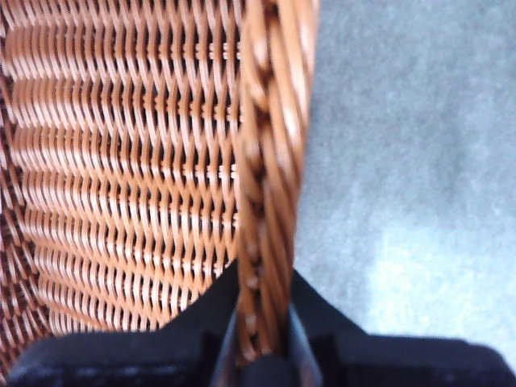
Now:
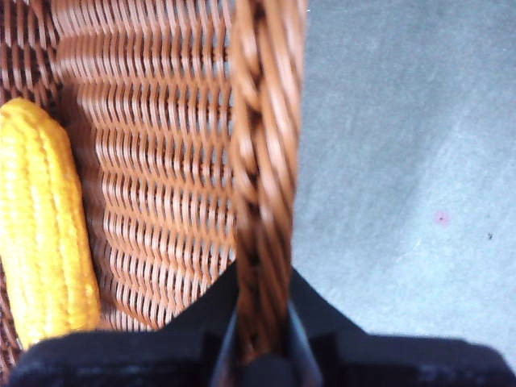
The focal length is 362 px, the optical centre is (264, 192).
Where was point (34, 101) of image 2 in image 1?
out of view
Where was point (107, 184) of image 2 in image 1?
out of view
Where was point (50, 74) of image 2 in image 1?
out of view
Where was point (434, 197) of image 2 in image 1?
hidden
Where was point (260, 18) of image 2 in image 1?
moved
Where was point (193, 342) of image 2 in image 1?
on the gripper
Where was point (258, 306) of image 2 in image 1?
on the gripper
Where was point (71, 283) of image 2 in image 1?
out of view
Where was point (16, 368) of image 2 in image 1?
on the gripper
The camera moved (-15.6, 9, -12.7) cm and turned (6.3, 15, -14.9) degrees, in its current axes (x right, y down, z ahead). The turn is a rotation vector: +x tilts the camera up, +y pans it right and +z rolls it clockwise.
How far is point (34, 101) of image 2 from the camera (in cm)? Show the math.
Same point in image 1: out of view, so can't triangulate
Estimated depth ≈ 21.2 cm
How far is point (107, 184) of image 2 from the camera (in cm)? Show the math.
Same point in image 1: out of view, so can't triangulate
Estimated depth ≈ 19.7 cm
